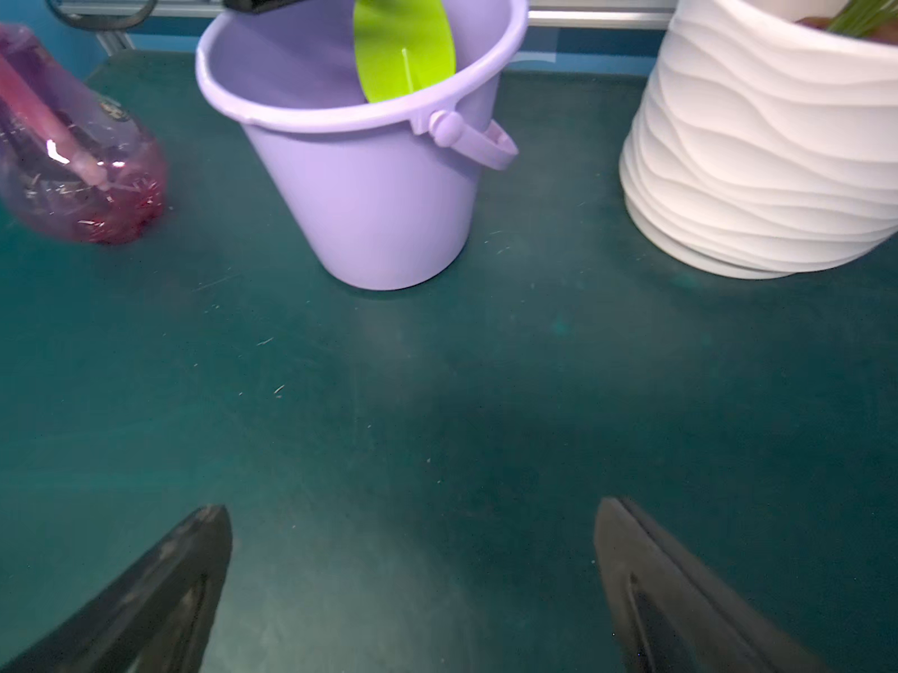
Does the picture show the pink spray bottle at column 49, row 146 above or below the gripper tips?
In the picture, the pink spray bottle at column 49, row 146 is above the gripper tips.
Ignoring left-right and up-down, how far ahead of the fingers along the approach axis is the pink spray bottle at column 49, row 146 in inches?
11.5 in from the fingertips.
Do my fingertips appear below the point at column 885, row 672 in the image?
No.
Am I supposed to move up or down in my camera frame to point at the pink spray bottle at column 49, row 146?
Shift up, then it points at the pink spray bottle at column 49, row 146.
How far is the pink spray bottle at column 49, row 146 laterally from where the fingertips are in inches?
It's 12.2 in left.
